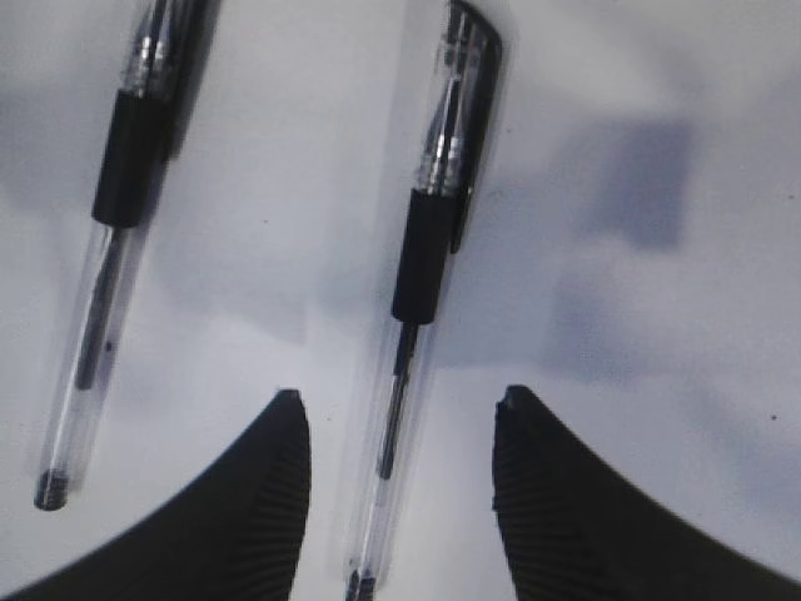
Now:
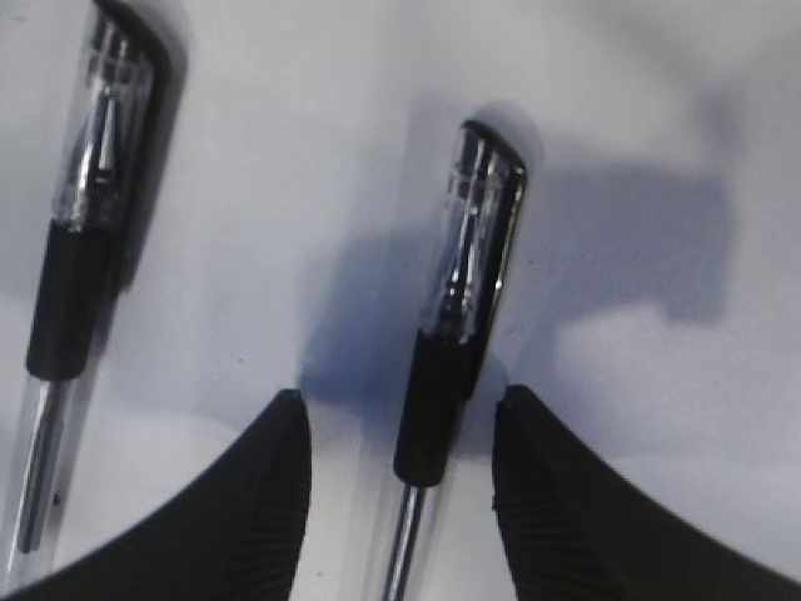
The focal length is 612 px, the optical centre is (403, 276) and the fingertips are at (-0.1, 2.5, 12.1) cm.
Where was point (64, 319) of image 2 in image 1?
[124, 170]
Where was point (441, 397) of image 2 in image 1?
[430, 244]
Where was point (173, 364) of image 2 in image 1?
[211, 224]
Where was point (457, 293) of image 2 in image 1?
[444, 151]
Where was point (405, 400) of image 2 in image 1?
[401, 251]
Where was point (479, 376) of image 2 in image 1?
[465, 233]
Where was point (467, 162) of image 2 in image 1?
[452, 32]
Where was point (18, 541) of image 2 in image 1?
[75, 379]
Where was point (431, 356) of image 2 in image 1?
[423, 209]
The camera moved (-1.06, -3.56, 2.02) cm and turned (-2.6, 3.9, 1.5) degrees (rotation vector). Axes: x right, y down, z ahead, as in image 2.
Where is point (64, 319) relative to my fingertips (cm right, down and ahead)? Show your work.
Match in image 1: (124, 170)
Lens distortion: small
With the camera's turn undone = (124, 170) rotated by (2.6, -3.9, -1.5) degrees = (66, 145)
Parallax in y = 145 − 319 = -174 px
Pixels from centre = 145 − 276 = -131 px
Depth = (focal length × move down − pixels from centre × move ahead) / parallax = (612 × (-3.56) − (-131) × 2.02) / (-174) = (-2178.72 − (-264.62)) / (-174) = -1914.1 / (-174) = 11.0 cm
Right of the camera = (x − centre x) × depth / focal length = (64 − 403) × 11.0 / 612 = -6.1 cm
Down from the camera = (y − centre y) × depth / focal length = (319 − 276) × 11.0 / 612 = 0.8 cm
From the fingertips = (right, down, depth) − fingertips = (-6.1, 0.8, 11.0) − (-0.1, 2.5, 12.1) = (-6.0, -1.7, -1.1) cm
Is that point where the fingertips would close? no
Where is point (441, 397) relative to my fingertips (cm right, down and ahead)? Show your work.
Match in image 1: (430, 244)
Lens distortion: small
With the camera's turn undone = (430, 244) rotated by (2.6, -3.9, -1.5) degrees = (387, 216)
Parallax in y = 216 − 397 = -181 px
Pixels from centre = 216 − 276 = -60 px
Depth = (focal length × move down − pixels from centre × move ahead) / parallax = (612 × (-3.56) − (-60) × 2.02) / (-181) = (-2178.72 − (-121.2)) / (-181) = -2057.52 / (-181) = 11.4 cm
Right of the camera = (x − centre x) × depth / focal length = (441 − 403) × 11.4 / 612 = 0.7 cm
Down from the camera = (y − centre y) × depth / focal length = (397 − 276) × 11.4 / 612 = 2.3 cm
From the fingertips = (right, down, depth) − fingertips = (0.7, 2.3, 11.4) − (-0.1, 2.5, 12.1) = (0.8, -0.2, -0.7) cm
Is that point where the fingertips would close? yes
